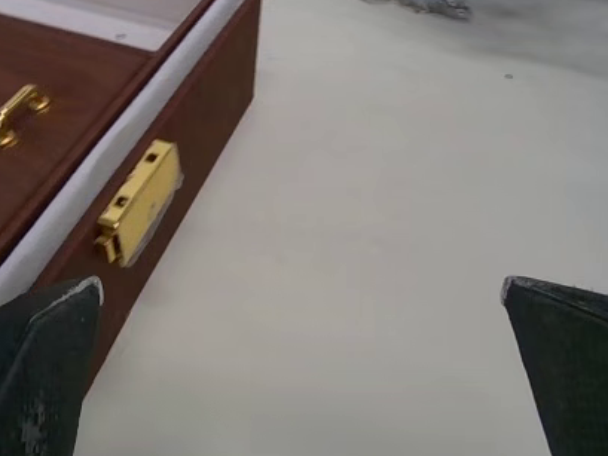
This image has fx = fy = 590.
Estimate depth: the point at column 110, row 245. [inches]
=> 5.6
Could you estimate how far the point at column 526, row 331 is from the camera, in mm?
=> 95
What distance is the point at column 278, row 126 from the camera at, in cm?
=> 24.8
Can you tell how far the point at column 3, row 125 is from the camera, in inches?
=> 5.6
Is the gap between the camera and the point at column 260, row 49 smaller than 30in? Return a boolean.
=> True
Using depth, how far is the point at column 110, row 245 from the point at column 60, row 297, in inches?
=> 2.4
